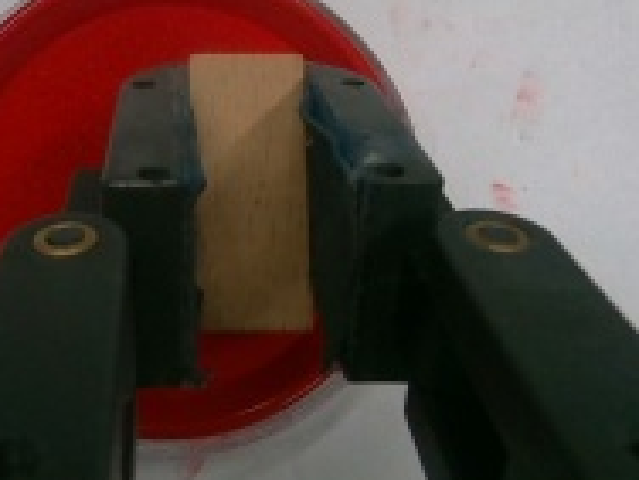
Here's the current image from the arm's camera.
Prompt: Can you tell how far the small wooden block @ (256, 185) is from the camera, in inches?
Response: 4.0 in

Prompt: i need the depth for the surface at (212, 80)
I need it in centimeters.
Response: 10.1 cm

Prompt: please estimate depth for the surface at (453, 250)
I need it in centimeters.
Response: 8.1 cm

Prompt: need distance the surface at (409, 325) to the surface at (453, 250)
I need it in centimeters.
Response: 1.4 cm

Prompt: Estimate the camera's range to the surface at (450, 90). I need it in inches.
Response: 5.3 in

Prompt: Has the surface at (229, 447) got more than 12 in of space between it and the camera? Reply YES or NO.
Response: NO

